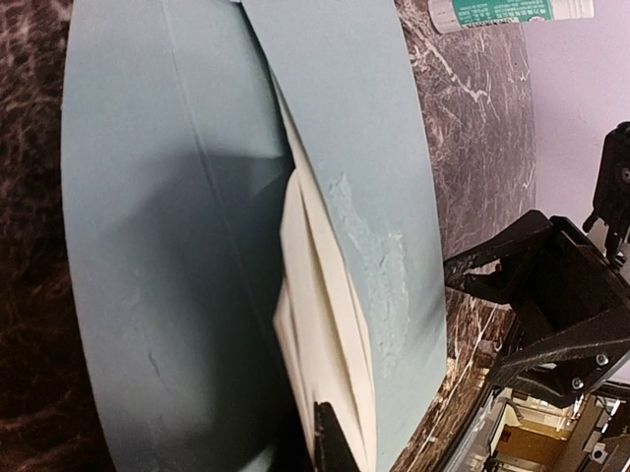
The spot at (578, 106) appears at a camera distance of 18.6 in.
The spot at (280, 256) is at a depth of 3.5 in.
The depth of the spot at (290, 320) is 3.4 in.
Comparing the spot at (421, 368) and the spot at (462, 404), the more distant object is the spot at (462, 404).
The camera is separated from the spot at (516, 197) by 14.0 in.
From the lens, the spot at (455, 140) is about 7.0 in away.
